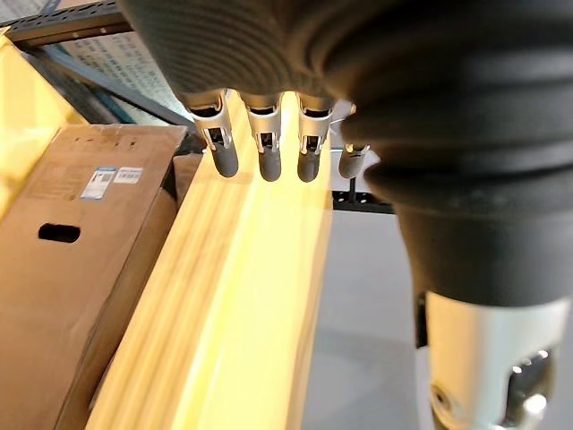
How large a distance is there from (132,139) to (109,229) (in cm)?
14.8

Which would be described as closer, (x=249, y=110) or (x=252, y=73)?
(x=252, y=73)

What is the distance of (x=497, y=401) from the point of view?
0.056 meters

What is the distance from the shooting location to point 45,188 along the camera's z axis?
0.386m

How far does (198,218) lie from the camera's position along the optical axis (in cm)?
16.4

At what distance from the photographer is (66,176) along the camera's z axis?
1.276 ft

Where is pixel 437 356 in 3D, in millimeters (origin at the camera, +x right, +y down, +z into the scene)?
(32, 30, 62)

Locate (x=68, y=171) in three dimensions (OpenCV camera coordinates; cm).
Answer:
(-33.1, -7.9, 39.3)

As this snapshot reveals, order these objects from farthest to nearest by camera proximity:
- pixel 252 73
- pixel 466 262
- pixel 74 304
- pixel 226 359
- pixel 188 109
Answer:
1. pixel 74 304
2. pixel 226 359
3. pixel 188 109
4. pixel 252 73
5. pixel 466 262

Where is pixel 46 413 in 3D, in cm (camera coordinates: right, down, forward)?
(-24.4, 18.3, 26.0)

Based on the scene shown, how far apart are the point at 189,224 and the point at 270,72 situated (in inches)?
4.42

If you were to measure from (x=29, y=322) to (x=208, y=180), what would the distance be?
0.304m

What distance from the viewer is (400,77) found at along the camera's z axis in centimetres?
4.9

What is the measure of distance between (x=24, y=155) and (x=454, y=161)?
0.575m

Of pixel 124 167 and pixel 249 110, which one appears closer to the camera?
pixel 249 110

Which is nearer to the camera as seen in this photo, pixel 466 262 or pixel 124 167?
pixel 466 262

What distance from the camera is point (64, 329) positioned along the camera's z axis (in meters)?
0.292

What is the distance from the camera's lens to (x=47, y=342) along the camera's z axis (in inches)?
11.33

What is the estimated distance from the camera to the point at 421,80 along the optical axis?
0.154 feet

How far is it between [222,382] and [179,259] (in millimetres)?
69

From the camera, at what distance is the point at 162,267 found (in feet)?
0.501

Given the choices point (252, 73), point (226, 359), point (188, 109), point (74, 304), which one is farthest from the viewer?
point (74, 304)

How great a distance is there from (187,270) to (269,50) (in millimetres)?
119
